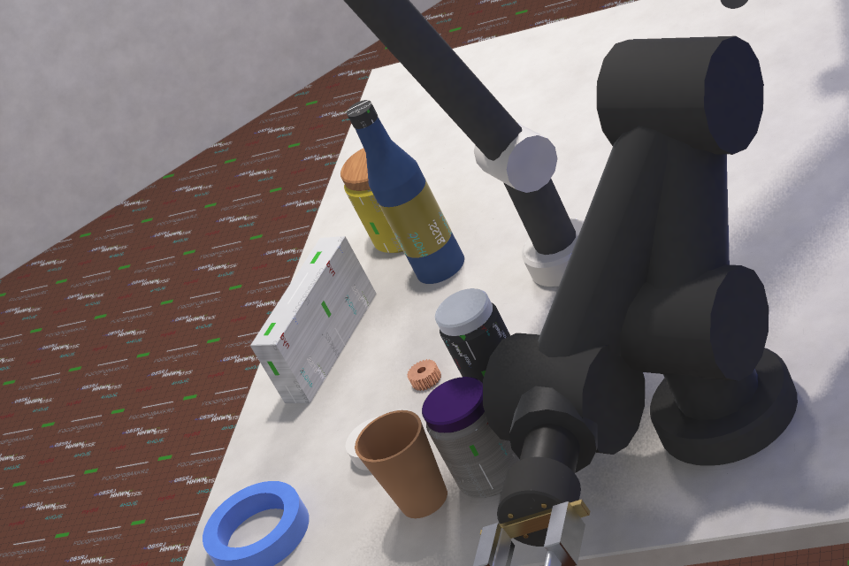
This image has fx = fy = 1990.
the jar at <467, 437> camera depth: 190 centimetres
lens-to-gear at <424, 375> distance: 212 centimetres
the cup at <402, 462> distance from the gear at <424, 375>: 22 centimetres
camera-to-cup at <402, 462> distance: 191 centimetres
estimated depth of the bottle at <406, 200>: 221 centimetres
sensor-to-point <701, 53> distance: 174 centimetres
